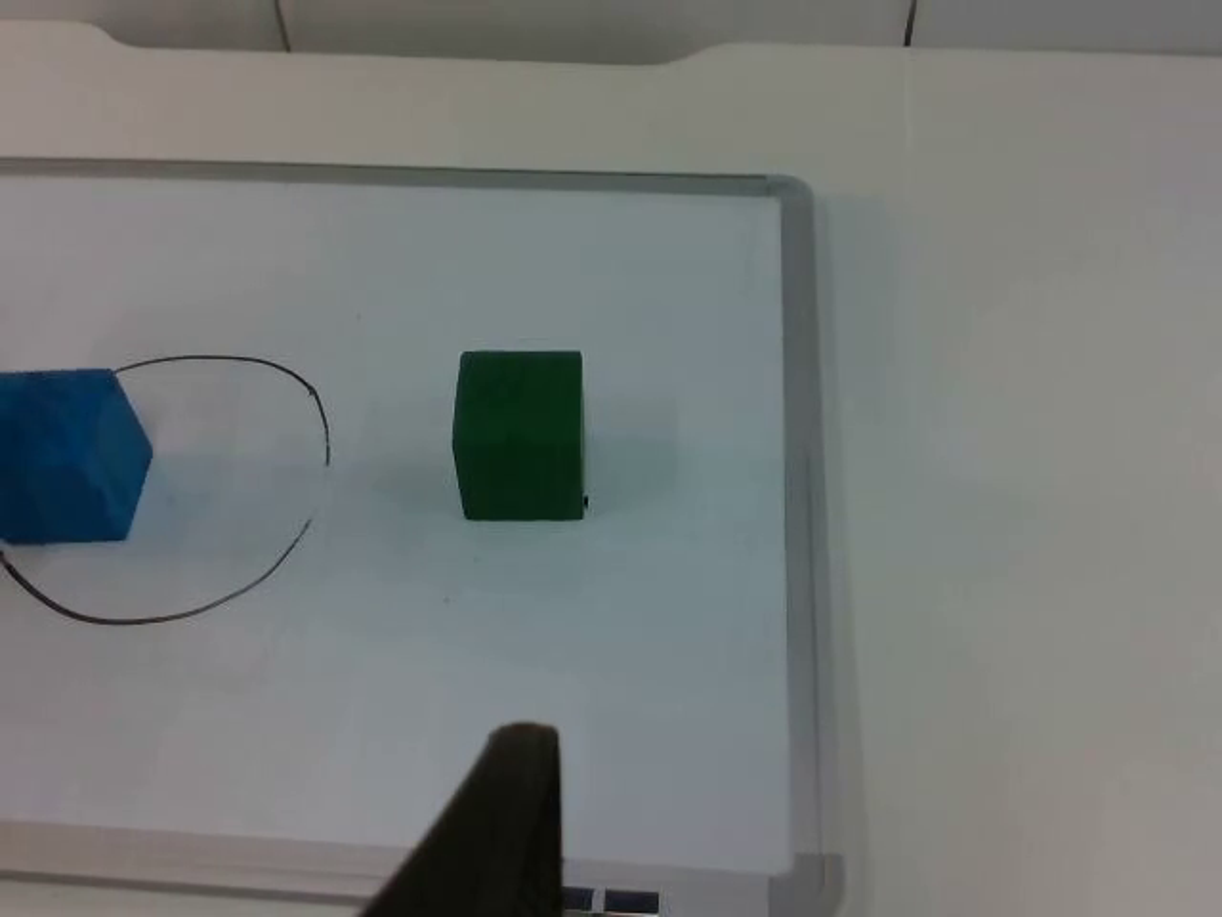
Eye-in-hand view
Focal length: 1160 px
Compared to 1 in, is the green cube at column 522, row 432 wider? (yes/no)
yes

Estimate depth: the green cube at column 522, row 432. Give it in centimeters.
43.1

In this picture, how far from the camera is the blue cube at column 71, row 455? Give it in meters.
0.431

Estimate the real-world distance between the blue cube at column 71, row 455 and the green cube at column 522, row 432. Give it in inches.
6.5

